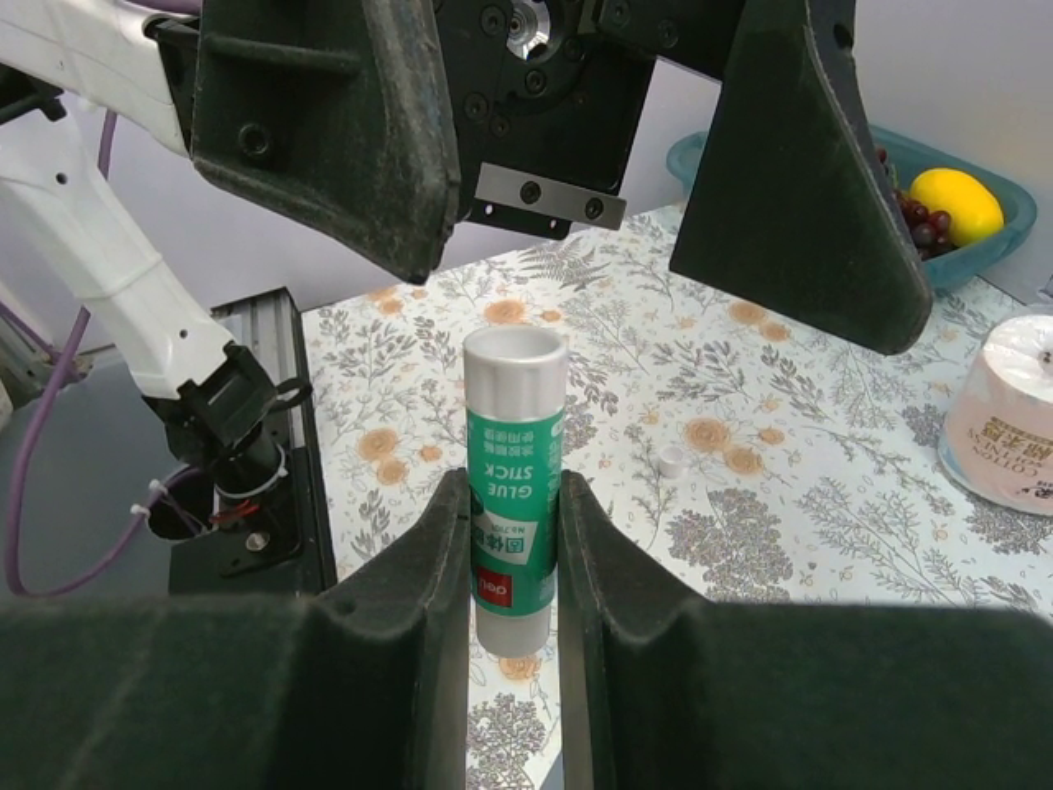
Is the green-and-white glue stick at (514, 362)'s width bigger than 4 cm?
nope
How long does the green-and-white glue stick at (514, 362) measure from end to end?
Estimated 6.9 cm.
